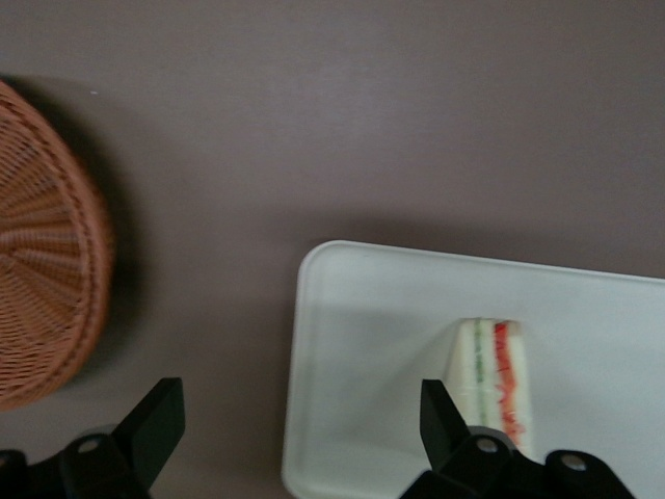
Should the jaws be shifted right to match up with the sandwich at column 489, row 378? Yes.
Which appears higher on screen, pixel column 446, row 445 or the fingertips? The fingertips.
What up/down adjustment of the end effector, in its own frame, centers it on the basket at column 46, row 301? 2 centimeters down.
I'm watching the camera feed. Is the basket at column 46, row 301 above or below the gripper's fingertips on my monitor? Above.
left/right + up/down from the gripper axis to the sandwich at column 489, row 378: 13 centimeters right / 7 centimeters down.
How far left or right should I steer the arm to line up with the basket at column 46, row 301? 25 centimeters left.
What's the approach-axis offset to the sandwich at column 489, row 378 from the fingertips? ~14 centimeters.
